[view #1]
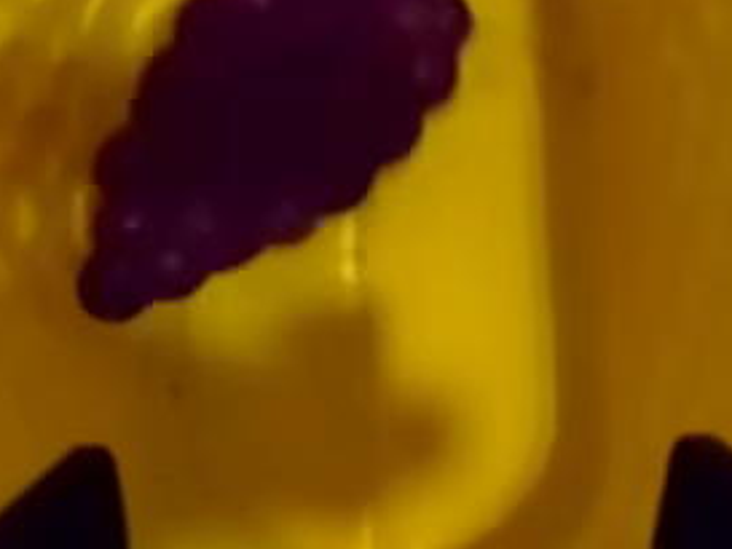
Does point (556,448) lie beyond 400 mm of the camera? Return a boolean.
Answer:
false
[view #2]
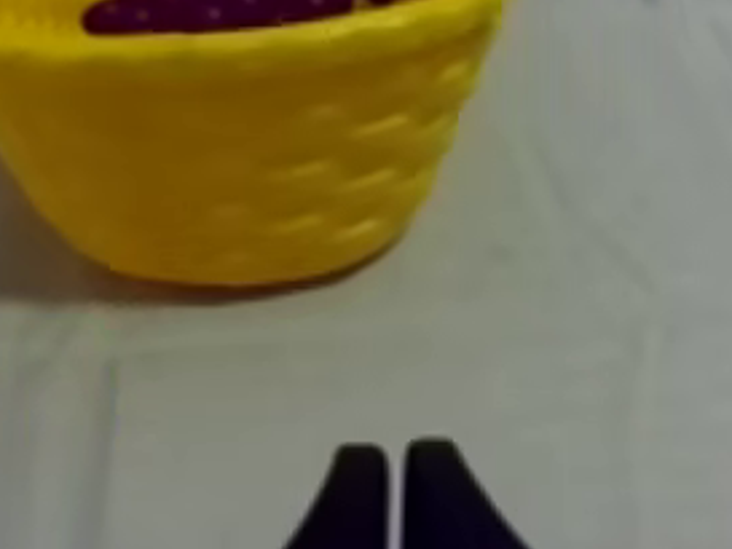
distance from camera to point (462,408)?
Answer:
about 337 mm
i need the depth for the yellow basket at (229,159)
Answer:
about 308 mm
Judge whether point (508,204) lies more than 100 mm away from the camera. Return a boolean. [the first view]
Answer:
true
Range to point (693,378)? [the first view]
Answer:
about 229 mm
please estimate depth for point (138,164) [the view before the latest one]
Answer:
about 239 mm
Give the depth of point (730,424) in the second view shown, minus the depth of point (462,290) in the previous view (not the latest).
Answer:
49 mm
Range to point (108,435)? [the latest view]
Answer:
about 329 mm
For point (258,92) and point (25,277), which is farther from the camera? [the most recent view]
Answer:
point (25,277)
